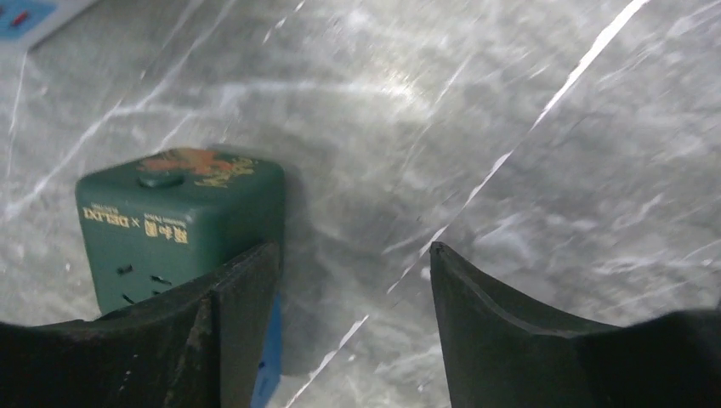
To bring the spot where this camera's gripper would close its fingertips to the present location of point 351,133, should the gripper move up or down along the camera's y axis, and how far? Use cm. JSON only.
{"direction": "up", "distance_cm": 4.8}

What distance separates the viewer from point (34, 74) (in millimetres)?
189

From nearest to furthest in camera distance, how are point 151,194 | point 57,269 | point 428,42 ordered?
point 151,194, point 428,42, point 57,269

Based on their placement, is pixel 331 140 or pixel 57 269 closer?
pixel 331 140

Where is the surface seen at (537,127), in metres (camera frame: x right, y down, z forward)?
(0.066, -0.029, 0.142)

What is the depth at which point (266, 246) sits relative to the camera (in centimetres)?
13.4

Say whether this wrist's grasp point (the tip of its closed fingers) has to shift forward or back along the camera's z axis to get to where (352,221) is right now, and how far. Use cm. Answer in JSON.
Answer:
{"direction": "forward", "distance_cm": 1.9}

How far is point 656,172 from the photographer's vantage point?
137mm

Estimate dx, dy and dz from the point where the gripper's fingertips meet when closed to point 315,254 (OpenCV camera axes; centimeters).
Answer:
(-1.9, 0.6, 2.7)

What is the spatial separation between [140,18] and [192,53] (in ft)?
0.101

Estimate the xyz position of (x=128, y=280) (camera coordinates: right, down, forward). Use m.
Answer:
(-0.086, 0.028, 0.132)

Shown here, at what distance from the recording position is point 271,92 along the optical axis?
0.163 m

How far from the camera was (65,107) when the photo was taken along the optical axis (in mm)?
190

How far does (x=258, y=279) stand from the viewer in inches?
4.78

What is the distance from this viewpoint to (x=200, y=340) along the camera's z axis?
0.266 feet

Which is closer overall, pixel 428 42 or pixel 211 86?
pixel 428 42

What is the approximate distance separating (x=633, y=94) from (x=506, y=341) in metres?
0.117

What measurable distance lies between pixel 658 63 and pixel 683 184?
0.149 ft

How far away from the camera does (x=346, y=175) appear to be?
16.4 centimetres

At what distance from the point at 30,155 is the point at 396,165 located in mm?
204

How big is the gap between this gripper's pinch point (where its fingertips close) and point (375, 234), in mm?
21

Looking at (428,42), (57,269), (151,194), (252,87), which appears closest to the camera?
(151,194)

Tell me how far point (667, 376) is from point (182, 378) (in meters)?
0.079

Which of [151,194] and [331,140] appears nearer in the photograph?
[151,194]

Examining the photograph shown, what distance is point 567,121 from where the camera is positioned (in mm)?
140

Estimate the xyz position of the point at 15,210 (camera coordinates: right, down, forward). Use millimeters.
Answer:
(-206, 5, 213)
